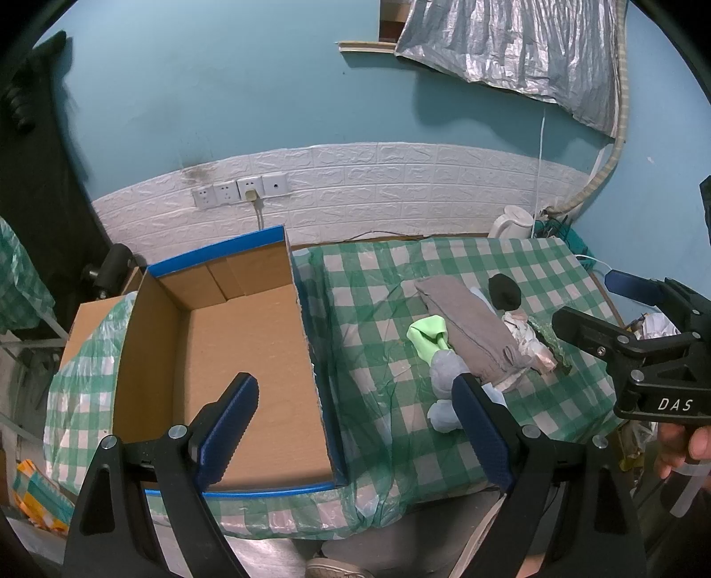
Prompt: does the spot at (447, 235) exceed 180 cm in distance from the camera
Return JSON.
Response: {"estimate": false}

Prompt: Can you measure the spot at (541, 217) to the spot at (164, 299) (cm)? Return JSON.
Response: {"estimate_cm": 135.2}

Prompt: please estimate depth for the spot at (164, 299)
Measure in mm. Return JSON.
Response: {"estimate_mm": 351}

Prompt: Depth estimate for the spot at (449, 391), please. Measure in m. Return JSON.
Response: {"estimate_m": 0.288}

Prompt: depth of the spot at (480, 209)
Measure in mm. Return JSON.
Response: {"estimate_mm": 944}

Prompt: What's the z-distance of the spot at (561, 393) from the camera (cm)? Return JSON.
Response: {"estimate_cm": 30.3}

